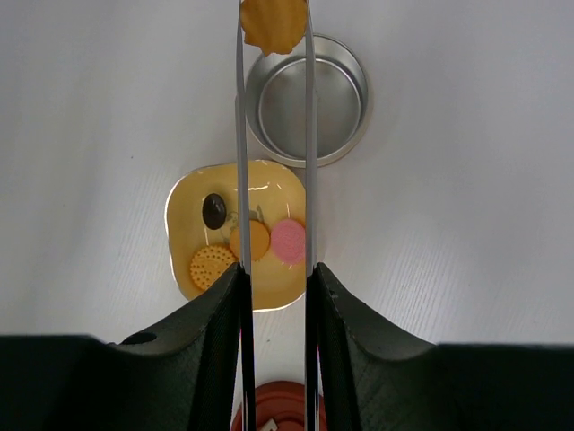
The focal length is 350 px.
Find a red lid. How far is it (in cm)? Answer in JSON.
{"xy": [280, 400], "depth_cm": 36.1}
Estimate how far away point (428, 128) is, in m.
0.34
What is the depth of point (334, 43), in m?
0.30
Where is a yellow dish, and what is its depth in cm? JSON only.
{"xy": [275, 190], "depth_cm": 35.0}
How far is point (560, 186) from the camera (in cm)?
32.7
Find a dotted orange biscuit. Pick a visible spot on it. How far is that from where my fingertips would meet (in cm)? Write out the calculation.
Where the fingertips would meet: pixel (278, 266), depth ~ 14.9 cm
Dotted orange biscuit: pixel (210, 262), depth ~ 35.7 cm
Ahead = object depth - fingertip depth = 35.7 - 14.9 = 20.8 cm
Right of the fingertips ~ -7.4 cm
Down from the fingertips ~ 2.5 cm
Total distance = sqrt(ahead**2 + right**2 + down**2) = sqrt(20.8**2 + (-7.4)**2 + 2.5**2) = 22.2 cm
